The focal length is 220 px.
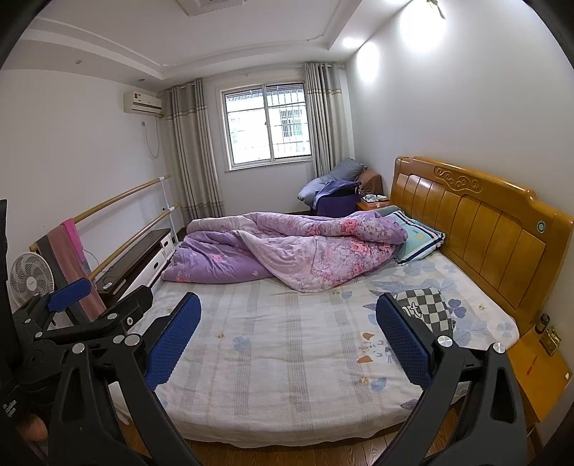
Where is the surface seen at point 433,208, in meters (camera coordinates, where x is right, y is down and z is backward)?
(1.050, -0.197, -1.347)

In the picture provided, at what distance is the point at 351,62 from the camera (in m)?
2.397

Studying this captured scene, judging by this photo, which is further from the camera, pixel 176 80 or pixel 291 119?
pixel 291 119

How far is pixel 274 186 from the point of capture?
134.43 inches

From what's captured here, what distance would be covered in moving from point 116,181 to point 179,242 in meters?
1.375

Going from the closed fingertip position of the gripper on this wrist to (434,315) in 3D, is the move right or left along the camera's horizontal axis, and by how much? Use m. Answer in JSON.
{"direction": "right", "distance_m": 0.631}

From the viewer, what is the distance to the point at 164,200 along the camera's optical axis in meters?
2.961

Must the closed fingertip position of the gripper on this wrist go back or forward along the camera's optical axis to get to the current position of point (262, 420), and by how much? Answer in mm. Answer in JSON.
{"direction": "forward", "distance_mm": 401}

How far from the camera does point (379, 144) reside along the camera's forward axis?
236.3 cm

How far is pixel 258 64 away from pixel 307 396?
365.3 cm

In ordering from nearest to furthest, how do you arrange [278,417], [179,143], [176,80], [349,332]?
1. [278,417]
2. [349,332]
3. [176,80]
4. [179,143]

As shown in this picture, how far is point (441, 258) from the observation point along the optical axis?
3.982 feet

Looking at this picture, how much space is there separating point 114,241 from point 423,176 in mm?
3015

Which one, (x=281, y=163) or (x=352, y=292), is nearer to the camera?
(x=352, y=292)

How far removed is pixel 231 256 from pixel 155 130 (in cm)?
271.7

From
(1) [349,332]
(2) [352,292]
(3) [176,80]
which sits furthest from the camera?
(3) [176,80]

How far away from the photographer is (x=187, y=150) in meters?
3.031

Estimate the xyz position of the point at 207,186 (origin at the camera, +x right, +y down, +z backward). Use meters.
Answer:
(-1.272, -0.771, -3.296)

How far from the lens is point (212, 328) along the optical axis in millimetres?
952

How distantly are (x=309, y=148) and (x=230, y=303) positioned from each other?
2.922m

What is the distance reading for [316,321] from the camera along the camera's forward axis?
960 mm

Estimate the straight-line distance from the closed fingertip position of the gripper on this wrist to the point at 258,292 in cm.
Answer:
112.1

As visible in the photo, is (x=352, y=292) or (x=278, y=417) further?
(x=352, y=292)

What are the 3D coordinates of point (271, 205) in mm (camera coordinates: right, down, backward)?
(-266, -478, -3499)

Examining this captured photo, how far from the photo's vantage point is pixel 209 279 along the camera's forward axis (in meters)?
1.308

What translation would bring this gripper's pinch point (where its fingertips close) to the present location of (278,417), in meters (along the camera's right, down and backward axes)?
(-0.030, 0.553, -0.415)

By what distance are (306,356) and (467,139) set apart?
1.547 meters
